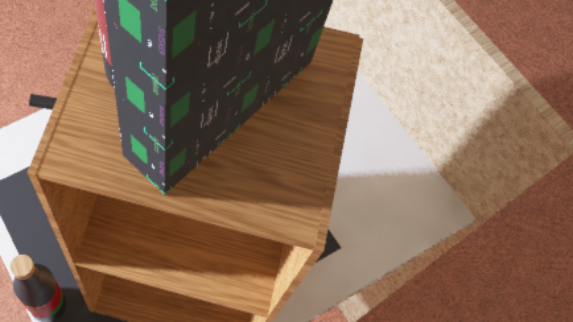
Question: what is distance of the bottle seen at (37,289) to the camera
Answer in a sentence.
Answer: From where the picture was taken, the bottle seen at (37,289) is about 898 millimetres away.

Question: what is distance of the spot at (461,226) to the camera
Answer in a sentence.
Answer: From where the picture was taken, the spot at (461,226) is about 1240 millimetres away.

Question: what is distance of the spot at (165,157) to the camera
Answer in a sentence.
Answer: From where the picture was taken, the spot at (165,157) is about 506 millimetres away.

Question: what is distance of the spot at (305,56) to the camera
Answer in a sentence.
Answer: From where the picture was taken, the spot at (305,56) is about 625 millimetres away.

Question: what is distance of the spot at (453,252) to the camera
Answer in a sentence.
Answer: From where the picture was taken, the spot at (453,252) is about 2199 millimetres away.

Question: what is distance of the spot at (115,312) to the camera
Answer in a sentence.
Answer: From where the picture was taken, the spot at (115,312) is about 1058 millimetres away.

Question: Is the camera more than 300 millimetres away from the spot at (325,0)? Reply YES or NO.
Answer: YES

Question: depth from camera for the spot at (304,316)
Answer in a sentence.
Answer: Along the camera's viewing axis, the spot at (304,316) is 1120 millimetres out.

